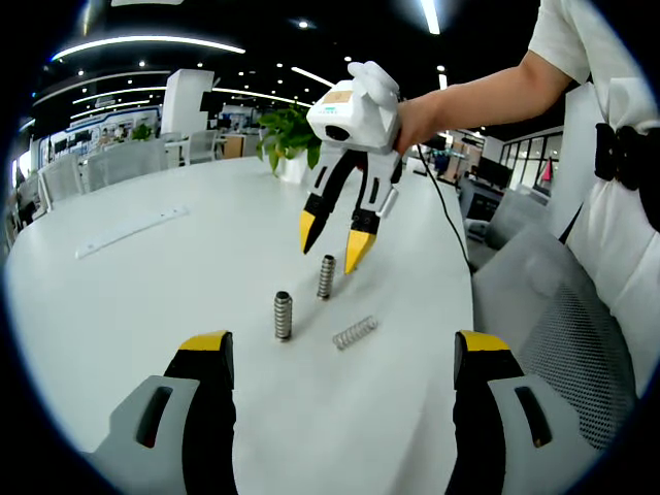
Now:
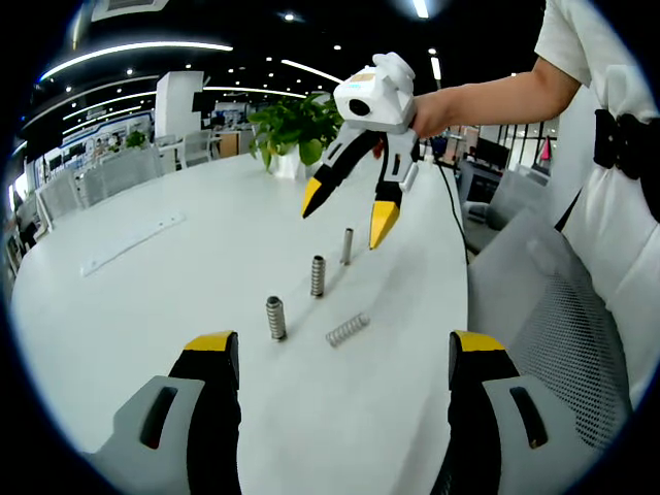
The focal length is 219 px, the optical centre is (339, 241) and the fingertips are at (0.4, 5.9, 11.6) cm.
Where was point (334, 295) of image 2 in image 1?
[341, 298]
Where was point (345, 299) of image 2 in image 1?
[352, 302]
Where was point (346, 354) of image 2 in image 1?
[351, 357]
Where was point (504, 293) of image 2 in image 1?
[508, 304]
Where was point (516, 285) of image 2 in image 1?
[519, 296]
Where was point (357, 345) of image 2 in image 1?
[363, 349]
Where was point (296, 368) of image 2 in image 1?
[300, 369]
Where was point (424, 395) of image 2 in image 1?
[422, 398]
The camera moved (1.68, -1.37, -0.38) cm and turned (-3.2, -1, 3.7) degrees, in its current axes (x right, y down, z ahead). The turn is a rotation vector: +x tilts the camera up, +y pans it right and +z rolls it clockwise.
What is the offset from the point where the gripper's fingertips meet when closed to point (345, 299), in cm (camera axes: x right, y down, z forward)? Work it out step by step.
Match in image 1: (352, 302)
Lens distortion: small
Corrected for the turn = (352, 302) rotated by (3.2, 1, -3.7) degrees = (359, 288)
Shift in x = 359 - 345 = 14 px
Pixels from centre = 359 - 339 = 20 px
Depth = (focal length · move right - pixels from centre · move ahead) / shift = (219 · 1.68 - 20 · (-0.38)) / 14 = (367.92 - (-7.6)) / 14 = 375.52 / 14 = 26.8 cm
Right of the camera ≈ 0.8 cm
Down from the camera ≈ 7.3 cm
Offset = (right, down, depth) - fingertips = (0.8, 7.3, 26.8) - (0.4, 5.9, 11.6) = (0.4, 1.4, 15.2) cm
Between the fingers? no
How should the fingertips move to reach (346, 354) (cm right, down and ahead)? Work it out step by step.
Match in image 1: (351, 357)
Lens distortion: too large to triangulate
Depth by eye ≈ 20.2 cm
Right of the camera ≈ 0.7 cm
Down from the camera ≈ 11.5 cm
Offset = (right, down, depth) - fingertips = (0.7, 11.5, 20.2) - (0.4, 5.9, 11.6) = (0.3, 5.6, 8.6) cm
Between the fingers? no
